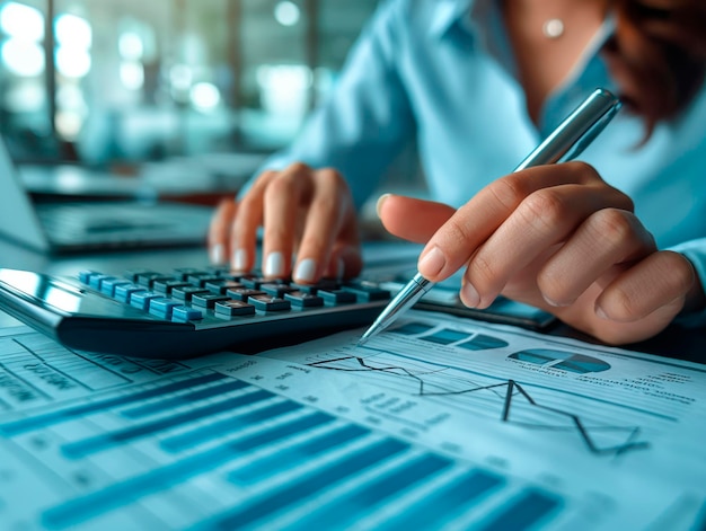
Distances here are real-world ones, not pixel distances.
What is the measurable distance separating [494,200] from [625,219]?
7 cm

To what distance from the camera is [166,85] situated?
2.43 meters

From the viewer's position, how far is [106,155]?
5.01 ft

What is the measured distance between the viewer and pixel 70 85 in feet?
3.56

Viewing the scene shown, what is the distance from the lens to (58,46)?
849 mm

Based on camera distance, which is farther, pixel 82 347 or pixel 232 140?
pixel 232 140

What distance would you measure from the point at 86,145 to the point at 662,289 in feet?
4.47

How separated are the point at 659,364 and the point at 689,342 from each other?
0.25 ft

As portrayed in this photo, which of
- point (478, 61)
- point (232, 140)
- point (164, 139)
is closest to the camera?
point (478, 61)

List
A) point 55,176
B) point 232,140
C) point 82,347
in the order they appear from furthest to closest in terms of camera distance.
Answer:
1. point 232,140
2. point 55,176
3. point 82,347

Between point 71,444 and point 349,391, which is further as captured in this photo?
point 349,391

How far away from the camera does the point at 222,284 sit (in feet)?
1.26

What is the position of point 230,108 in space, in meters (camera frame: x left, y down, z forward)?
(0.77, -0.98, 3.82)

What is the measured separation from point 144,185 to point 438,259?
3.19ft

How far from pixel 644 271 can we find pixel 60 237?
565 mm

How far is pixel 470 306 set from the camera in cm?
34

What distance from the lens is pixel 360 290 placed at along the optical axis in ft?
1.32

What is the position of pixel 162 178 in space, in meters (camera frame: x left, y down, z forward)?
(0.43, -0.19, 1.37)

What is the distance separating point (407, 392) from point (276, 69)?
12.9 ft

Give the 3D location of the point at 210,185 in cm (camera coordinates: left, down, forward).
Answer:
(34, -19, 145)

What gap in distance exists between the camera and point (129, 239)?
2.21ft

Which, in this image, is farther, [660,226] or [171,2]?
[171,2]

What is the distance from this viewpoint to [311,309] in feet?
1.17
